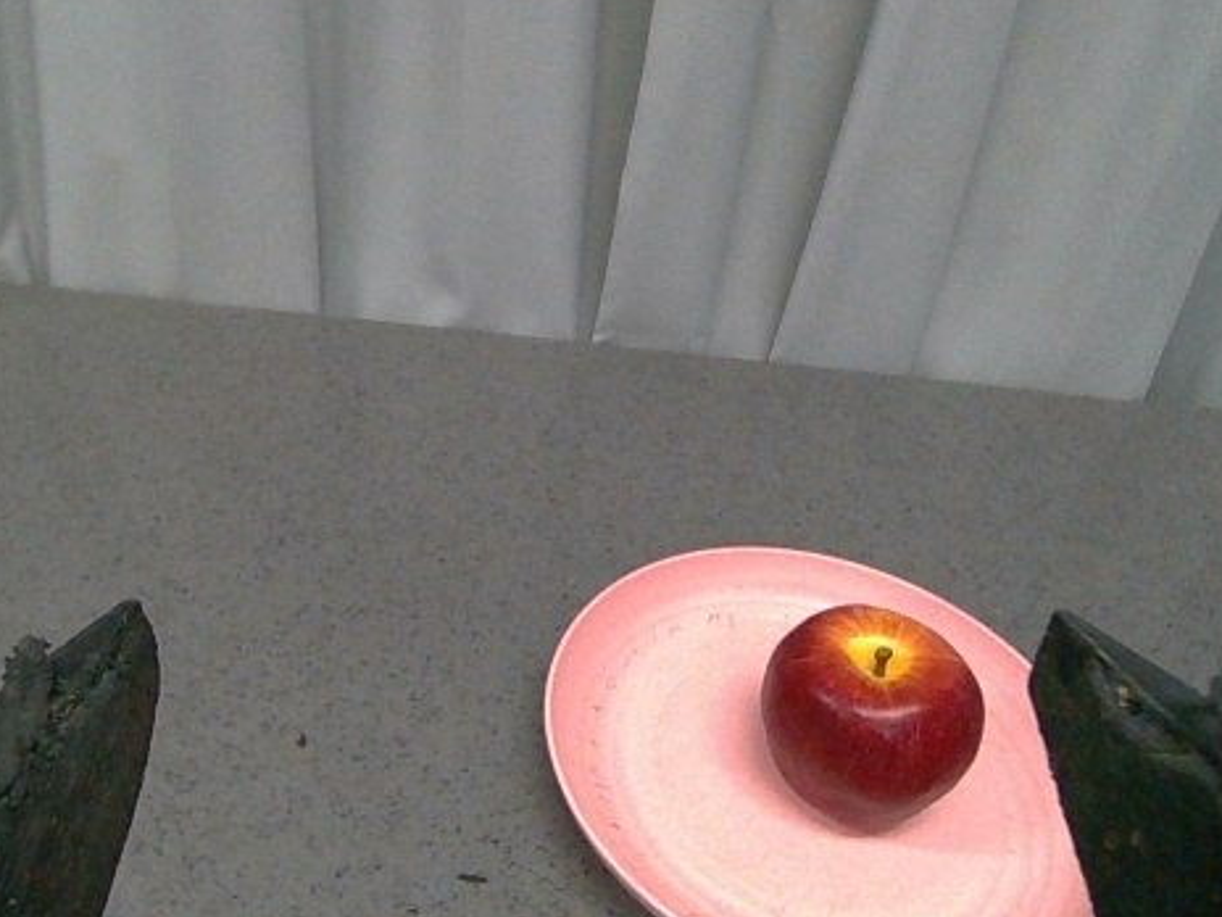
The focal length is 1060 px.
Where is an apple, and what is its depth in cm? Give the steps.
Position in the image: (873, 712)
Edge pixels: (792, 787), (941, 638)
Apparent span = √((941 - 792)² + (787 - 638)²) = 211 px
Real span ≈ 8.1 cm
Distance = focal length × real span / apparent span = 1060 × 8.1 / 211 = 40.7 cm
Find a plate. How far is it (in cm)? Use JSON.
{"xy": [959, 907], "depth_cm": 39.1}
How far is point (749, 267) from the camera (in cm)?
72.3
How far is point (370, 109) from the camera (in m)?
0.69
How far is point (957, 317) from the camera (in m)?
0.72
